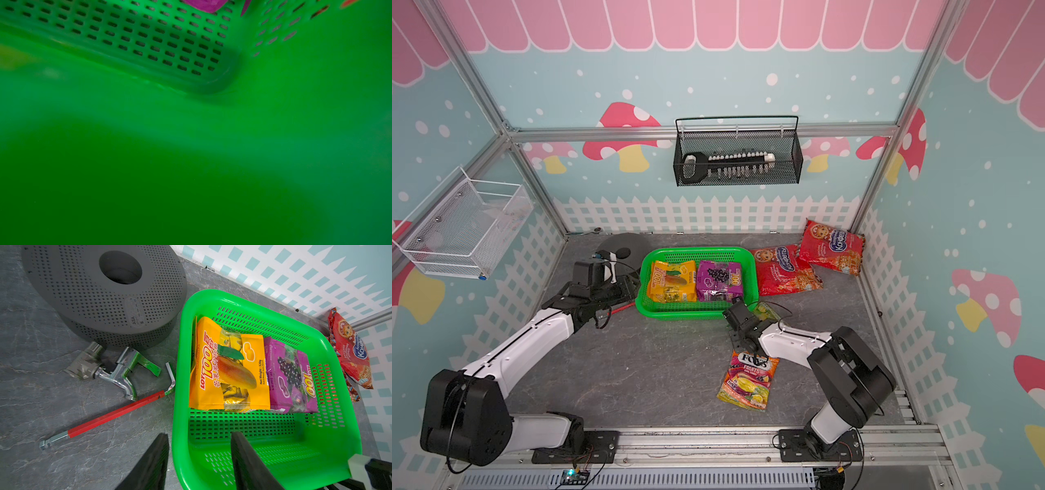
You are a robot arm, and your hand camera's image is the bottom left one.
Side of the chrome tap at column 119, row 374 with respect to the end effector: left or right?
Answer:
Pretty sure it's left.
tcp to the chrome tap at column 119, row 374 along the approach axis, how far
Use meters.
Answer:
Roughly 0.111 m.
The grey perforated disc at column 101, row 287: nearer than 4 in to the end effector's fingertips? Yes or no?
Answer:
No
